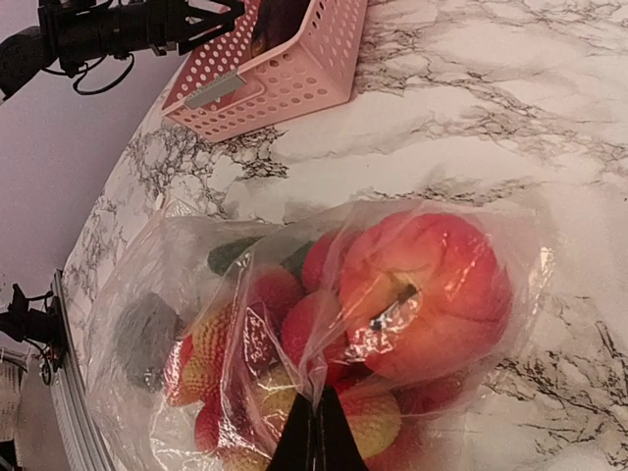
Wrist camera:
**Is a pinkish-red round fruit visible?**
Yes.

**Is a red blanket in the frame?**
No.

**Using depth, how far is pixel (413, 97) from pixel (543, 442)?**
0.248 metres.

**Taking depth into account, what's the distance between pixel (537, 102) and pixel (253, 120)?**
0.260 metres.

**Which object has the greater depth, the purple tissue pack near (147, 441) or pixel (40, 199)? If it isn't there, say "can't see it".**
can't see it

